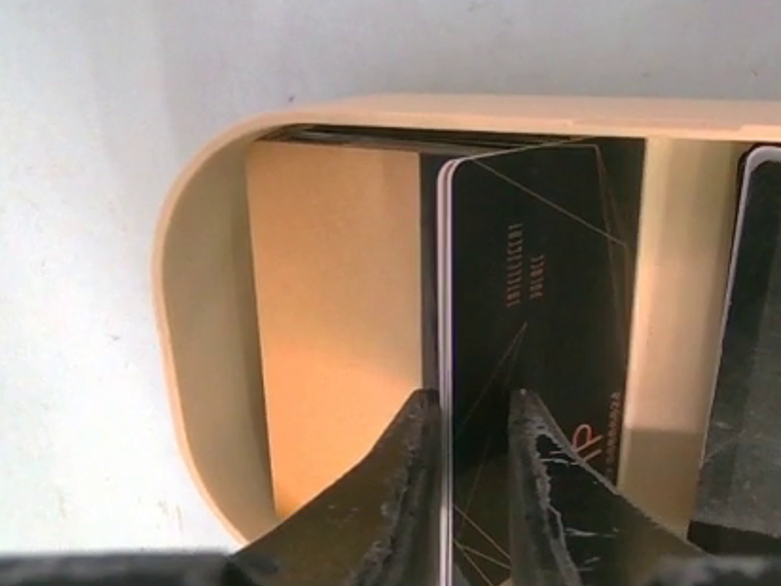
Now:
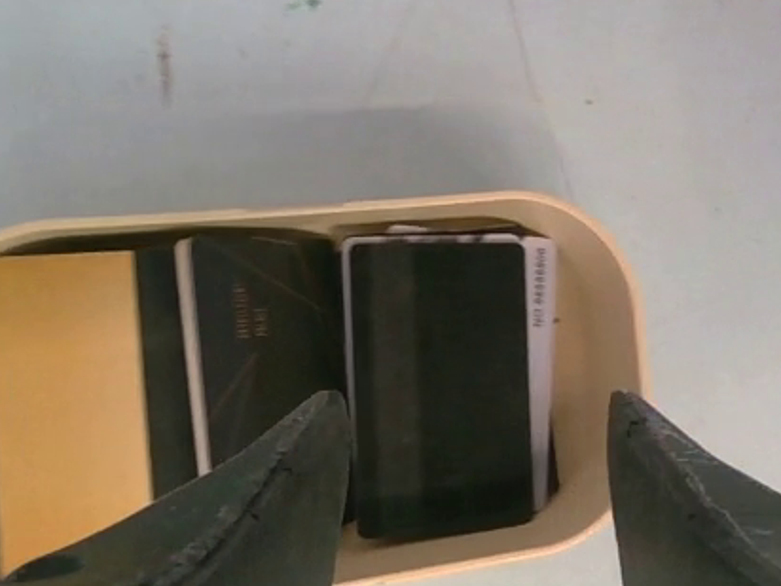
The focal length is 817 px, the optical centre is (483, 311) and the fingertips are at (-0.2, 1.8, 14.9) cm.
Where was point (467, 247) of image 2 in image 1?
out of view
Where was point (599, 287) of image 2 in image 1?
out of view
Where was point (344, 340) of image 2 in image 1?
[717, 303]
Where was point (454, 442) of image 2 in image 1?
out of view
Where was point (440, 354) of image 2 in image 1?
out of view
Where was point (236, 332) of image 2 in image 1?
[506, 291]
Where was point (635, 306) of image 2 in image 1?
out of view
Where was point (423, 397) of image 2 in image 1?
out of view
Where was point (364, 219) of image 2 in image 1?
out of view
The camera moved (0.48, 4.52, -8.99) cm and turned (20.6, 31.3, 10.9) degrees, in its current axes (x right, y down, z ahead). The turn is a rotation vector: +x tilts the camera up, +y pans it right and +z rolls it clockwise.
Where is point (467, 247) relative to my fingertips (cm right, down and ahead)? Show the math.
Match in image 1: out of view, so can't triangulate
Depth ≈ 24.5 cm
Right of the camera = (x - centre x) · depth / focal length = (467 - 483) · 24.5 / 817 = -0.5 cm
Down from the camera = (y - centre y) · depth / focal length = (247 - 311) · 24.5 / 817 = -1.9 cm
From the fingertips = (right, down, depth) - fingertips = (-0.5, -1.9, 24.5) - (-0.2, 1.8, 14.9) = (-0.3, -3.7, 9.6) cm
Between the fingers? no
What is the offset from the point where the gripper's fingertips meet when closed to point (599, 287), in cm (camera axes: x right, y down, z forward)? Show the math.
Match in image 1: out of view, so can't triangulate
Depth ≈ 24.9 cm
Right of the camera = (x - centre x) · depth / focal length = (599 - 483) · 24.9 / 817 = 3.5 cm
Down from the camera = (y - centre y) · depth / focal length = (287 - 311) · 24.9 / 817 = -0.7 cm
From the fingertips = (right, down, depth) - fingertips = (3.5, -0.7, 24.9) - (-0.2, 1.8, 14.9) = (3.7, -2.5, 10.0) cm
Between the fingers? no
